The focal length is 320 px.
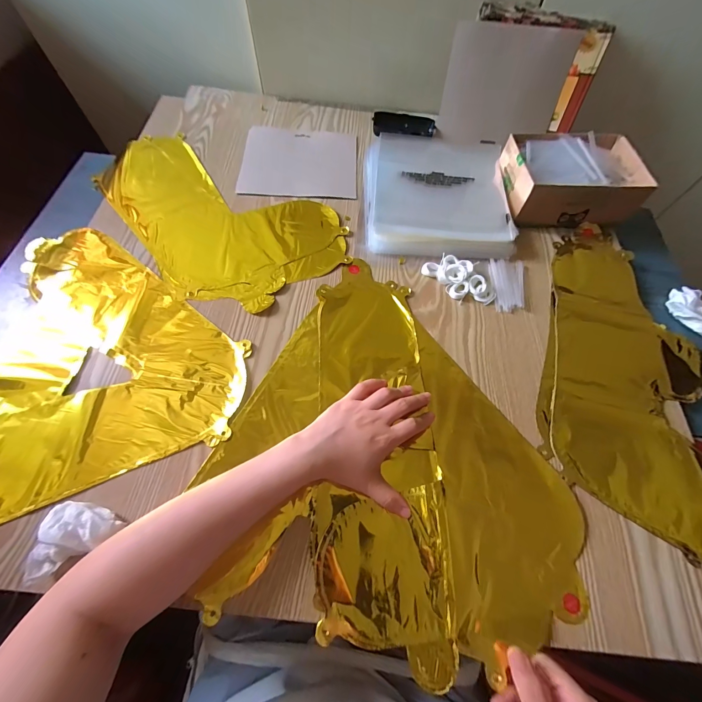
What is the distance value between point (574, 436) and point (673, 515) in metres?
0.114

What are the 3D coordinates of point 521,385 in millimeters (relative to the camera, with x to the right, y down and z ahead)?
(208, 42, 392)

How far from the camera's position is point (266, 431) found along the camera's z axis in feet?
1.167

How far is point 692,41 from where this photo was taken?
598 mm

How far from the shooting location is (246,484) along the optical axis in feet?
0.939

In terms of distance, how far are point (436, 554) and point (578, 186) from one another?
1.684ft

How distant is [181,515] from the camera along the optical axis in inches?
10.59

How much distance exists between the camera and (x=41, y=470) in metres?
0.331

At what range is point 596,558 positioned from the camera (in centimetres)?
31.6

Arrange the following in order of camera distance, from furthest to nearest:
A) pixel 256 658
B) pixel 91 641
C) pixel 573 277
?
1. pixel 573 277
2. pixel 256 658
3. pixel 91 641

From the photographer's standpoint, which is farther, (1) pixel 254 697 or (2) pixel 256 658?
(2) pixel 256 658

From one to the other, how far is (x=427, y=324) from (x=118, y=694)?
3.231ft

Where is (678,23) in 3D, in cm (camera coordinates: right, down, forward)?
(60.3, -60.3, 59.5)

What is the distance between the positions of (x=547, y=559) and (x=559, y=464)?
0.096 meters

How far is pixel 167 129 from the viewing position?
60.1cm

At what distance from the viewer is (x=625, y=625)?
0.292 metres

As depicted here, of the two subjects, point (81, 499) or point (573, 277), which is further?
point (573, 277)

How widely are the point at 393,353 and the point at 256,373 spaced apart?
0.552 ft

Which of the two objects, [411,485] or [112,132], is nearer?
[411,485]

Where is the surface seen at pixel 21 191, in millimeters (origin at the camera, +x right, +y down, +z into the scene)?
(-740, -359, 724)

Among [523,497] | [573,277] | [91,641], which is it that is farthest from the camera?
[573,277]

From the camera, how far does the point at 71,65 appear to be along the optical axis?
77.7 cm

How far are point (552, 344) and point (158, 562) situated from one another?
1.565ft
